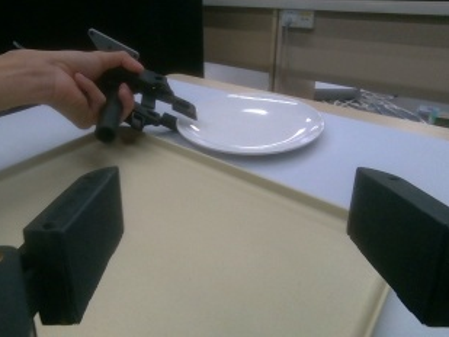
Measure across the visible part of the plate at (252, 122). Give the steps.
Actual size ≈ 19.7 cm
Edges: (178, 124), (323, 124)
Size in pixels = 323 − 178 = 145 px
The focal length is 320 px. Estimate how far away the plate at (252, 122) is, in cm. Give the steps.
Depth = focal length × actual size ÷ size in pixels = 320 × 19.7 ÷ 145 = 43.5 cm
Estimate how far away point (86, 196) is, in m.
0.08
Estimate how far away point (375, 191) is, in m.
0.09
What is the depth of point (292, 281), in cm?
22.9
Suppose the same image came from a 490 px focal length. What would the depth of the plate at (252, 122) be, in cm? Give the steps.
Depth = focal length × actual size ÷ size in pixels = 490 × 19.7 ÷ 145 = 66.6 cm
